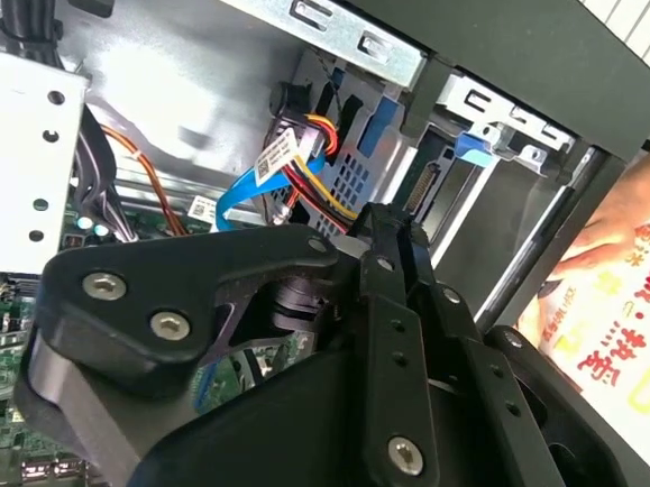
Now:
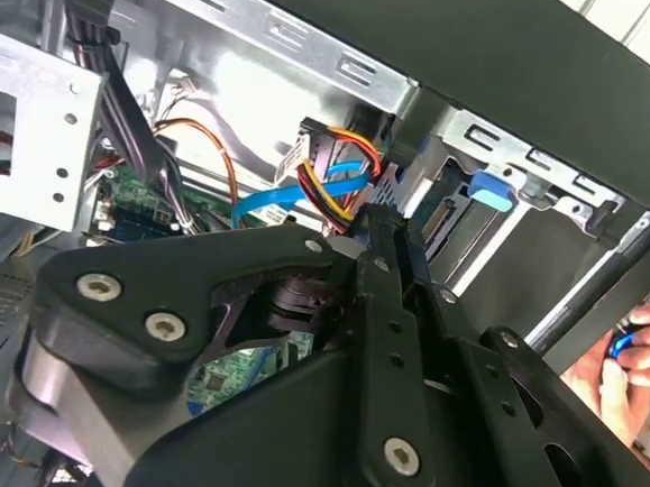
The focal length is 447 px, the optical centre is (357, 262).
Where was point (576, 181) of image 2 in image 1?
[544, 129]
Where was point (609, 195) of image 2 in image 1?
[565, 138]
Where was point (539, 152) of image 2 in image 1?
[519, 107]
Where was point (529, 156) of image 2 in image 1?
[512, 113]
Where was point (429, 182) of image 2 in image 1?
[414, 150]
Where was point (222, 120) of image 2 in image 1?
[123, 118]
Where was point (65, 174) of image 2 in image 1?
[45, 206]
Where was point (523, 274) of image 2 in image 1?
[473, 222]
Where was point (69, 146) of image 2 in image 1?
[48, 171]
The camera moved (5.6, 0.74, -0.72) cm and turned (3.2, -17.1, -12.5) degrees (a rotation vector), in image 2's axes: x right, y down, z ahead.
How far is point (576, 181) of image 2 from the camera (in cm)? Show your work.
Same point in image 1: (544, 129)
Lens distortion: small
With the camera's turn undone = (544, 129) rotated by (-3.2, 17.1, 12.5) degrees = (753, 199)
Disparity in x = 753 - 576 = 177 px
Pixels from centre = 753 - 357 = 396 px
Depth = (focal length * move right - pixels from centre * move ahead) / disparity = (447 * 5.6 - 396 * (-0.72)) / 177 = (2503.2 - (-285.12)) / 177 = 2788.32 / 177 = 15.8 cm
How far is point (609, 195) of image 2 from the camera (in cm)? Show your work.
Same point in image 1: (565, 138)
Lens distortion: small
With the camera's turn undone = (565, 138) rotated by (-3.2, 17.1, 12.5) degrees = (782, 214)
Disparity in x = 782 - 609 = 173 px
Pixels from centre = 782 - 357 = 425 px
Depth = (focal length * move right - pixels from centre * move ahead) / disparity = (447 * 5.6 - 425 * (-0.72)) / 173 = (2503.2 - (-306)) / 173 = 2809.2 / 173 = 16.2 cm
